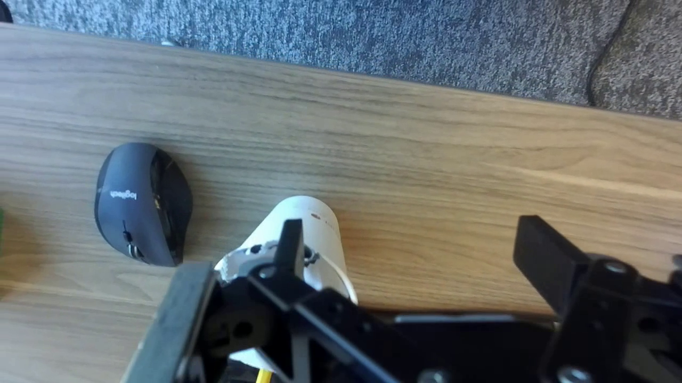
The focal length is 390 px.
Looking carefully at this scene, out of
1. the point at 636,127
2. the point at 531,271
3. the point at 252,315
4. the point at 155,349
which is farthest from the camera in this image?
the point at 636,127

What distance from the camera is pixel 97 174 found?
1.069ft

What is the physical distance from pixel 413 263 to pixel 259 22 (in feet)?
2.839

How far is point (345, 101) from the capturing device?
0.965 ft

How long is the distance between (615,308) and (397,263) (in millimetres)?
244

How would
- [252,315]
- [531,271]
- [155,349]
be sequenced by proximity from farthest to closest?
1. [531,271]
2. [252,315]
3. [155,349]

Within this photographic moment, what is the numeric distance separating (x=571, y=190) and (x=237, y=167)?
263 mm

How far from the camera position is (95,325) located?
0.371 metres

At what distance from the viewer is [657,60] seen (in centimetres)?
98.5

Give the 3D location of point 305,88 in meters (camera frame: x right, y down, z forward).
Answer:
(-0.026, -0.077, 0.293)

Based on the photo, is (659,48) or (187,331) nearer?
(187,331)

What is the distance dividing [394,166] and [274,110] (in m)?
0.102

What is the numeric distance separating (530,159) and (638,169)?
0.266ft

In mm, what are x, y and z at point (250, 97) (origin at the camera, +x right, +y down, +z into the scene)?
(-69, -72, 298)

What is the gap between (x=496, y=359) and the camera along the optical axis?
84 millimetres

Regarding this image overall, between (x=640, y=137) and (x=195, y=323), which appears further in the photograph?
(x=640, y=137)

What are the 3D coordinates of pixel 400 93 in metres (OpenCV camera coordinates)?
(0.044, -0.072, 0.288)

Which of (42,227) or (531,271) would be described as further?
(42,227)

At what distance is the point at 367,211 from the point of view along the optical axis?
0.318 metres

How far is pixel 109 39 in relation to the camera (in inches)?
11.44

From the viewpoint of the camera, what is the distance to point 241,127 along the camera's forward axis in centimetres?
30.6

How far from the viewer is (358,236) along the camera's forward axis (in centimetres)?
32.6

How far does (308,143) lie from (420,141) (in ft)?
0.285
